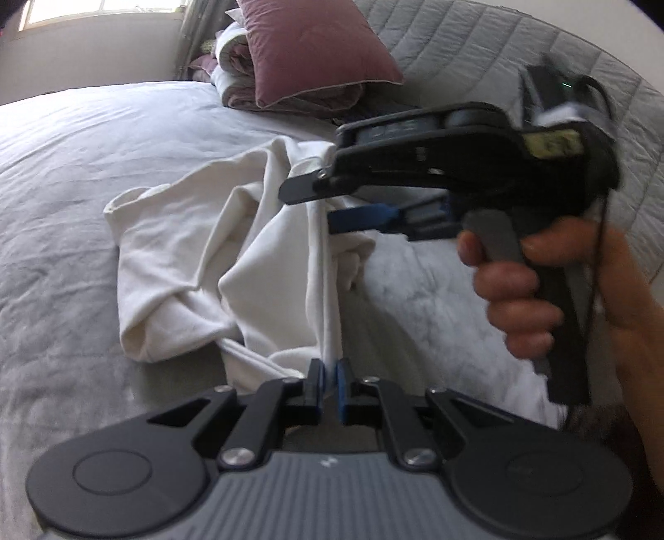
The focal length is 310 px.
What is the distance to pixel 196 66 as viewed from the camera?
4.726 ft

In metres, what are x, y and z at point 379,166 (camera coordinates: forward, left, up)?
(0.123, -0.021, 0.054)

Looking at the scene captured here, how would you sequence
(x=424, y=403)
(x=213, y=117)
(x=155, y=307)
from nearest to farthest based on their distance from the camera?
(x=424, y=403) → (x=155, y=307) → (x=213, y=117)

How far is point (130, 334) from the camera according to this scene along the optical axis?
15.8cm

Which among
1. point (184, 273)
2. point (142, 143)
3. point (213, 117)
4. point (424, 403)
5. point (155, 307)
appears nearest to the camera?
point (424, 403)

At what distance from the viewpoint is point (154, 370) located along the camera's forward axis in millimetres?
162

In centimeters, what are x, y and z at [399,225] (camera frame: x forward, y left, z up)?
(19.9, -4.7, 4.5)

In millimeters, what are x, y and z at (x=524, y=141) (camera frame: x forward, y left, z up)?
(100, -83, 64)

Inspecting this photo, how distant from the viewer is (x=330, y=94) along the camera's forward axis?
84.6 cm

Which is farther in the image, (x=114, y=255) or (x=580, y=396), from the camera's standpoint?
(x=114, y=255)

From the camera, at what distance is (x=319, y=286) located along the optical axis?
16.4 centimetres

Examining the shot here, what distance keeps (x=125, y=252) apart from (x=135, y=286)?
0.042m

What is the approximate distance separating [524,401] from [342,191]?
25.1 centimetres

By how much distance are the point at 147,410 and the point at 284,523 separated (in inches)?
5.57

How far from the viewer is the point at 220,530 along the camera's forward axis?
3.8 centimetres

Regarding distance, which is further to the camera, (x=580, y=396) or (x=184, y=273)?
(x=184, y=273)

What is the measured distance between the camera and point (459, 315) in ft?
0.997

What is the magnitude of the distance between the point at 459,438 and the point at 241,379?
124 mm

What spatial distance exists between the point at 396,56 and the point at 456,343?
1.037m

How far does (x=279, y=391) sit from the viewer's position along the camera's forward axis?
93mm

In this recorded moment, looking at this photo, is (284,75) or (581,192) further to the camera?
(284,75)

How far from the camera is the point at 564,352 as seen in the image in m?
0.121

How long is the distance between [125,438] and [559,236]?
178 millimetres
